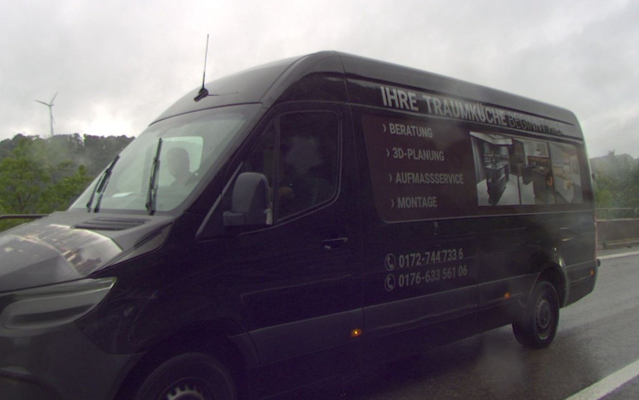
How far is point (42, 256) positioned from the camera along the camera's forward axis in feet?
10.2

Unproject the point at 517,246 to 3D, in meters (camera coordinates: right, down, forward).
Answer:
(1.82, 0.42, 5.19)

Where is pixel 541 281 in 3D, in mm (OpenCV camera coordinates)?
(2197, 778, 5602)

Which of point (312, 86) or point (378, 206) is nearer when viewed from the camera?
point (312, 86)

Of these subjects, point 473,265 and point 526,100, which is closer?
point 473,265

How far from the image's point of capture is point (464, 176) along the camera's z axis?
473 cm

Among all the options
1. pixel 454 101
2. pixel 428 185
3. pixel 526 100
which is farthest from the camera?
pixel 526 100

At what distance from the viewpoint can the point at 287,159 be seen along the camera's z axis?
3403 millimetres

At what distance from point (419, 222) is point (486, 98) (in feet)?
5.49

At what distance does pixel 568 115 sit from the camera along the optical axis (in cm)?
646

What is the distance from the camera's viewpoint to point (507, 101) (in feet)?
18.2

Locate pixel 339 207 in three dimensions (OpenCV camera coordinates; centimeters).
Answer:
(13, 5, 365)

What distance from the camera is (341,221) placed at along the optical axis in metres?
3.54

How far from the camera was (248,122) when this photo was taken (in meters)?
3.97

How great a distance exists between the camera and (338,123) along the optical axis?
3.97 metres

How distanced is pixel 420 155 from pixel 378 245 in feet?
2.80

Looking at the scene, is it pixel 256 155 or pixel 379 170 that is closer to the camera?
pixel 379 170

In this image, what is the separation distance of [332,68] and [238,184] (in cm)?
141

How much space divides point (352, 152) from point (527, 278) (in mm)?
2419

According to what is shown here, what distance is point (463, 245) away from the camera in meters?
4.61

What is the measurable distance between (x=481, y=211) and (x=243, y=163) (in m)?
2.22

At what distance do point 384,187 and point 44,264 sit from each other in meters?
2.27

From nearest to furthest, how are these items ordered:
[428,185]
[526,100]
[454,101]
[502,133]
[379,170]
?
[379,170], [428,185], [454,101], [502,133], [526,100]
